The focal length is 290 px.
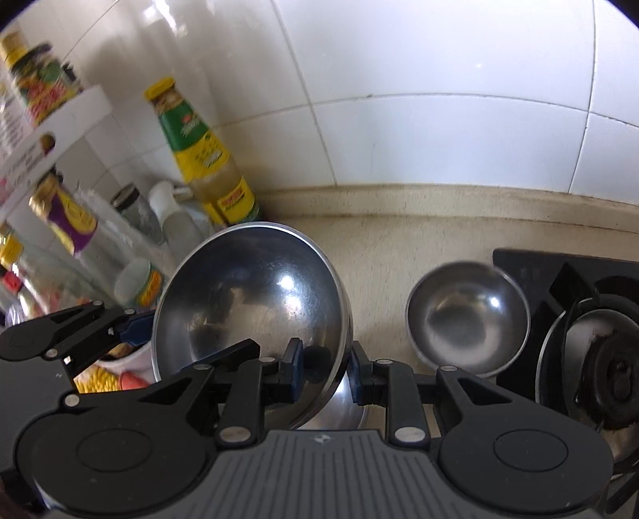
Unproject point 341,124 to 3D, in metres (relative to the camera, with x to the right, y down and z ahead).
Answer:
(0.023, -0.178, 0.316)

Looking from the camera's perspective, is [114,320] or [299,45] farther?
[299,45]

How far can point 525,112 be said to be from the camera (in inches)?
8.96

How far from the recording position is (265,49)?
0.248 metres

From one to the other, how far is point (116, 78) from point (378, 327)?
50.3cm

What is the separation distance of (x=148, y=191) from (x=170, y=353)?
0.479 metres

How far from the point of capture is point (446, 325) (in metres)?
0.262

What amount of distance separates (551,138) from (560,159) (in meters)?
0.034

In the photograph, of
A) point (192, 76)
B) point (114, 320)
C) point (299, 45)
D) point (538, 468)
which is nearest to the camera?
point (538, 468)

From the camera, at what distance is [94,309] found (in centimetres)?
14.3

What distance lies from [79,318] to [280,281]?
0.127 meters

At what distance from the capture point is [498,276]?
0.239 metres

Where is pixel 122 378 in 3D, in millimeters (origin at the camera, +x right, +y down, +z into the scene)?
(-255, 131, 301)

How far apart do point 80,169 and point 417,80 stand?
581mm

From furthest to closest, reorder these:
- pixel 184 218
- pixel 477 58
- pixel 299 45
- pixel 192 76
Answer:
pixel 184 218 > pixel 192 76 > pixel 299 45 > pixel 477 58

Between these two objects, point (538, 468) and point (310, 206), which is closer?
point (538, 468)

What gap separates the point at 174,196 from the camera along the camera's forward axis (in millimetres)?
443

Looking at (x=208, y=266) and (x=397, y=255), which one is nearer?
(x=208, y=266)

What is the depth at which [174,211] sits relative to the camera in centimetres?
40.7

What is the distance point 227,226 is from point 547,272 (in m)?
0.418

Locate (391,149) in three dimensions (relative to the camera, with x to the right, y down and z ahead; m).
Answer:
(0.084, -0.153, 0.330)

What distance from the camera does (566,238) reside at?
29.5cm

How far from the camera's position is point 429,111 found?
0.271 meters
